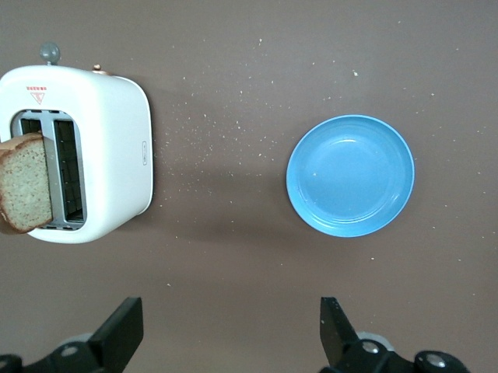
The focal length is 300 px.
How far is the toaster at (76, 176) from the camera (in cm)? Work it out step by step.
Actual size ~ 21.4 cm
Opposite edges: (74, 68), (78, 242)
Size in the image = sqrt((78 - 74)**2 + (242 - 68)**2) = 174 px
Depth = focal length * actual size / size in the image = 300 * 21.4 / 174 = 36.9 cm
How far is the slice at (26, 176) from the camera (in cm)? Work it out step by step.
Actual size ~ 11.4 cm
Opposite edges: (26, 134), (26, 232)
Size in the image = 232 - 134 = 98 px
Depth = focal length * actual size / size in the image = 300 * 11.4 / 98 = 34.9 cm
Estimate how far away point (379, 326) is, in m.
0.560
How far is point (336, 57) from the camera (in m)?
0.460
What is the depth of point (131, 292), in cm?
58.9
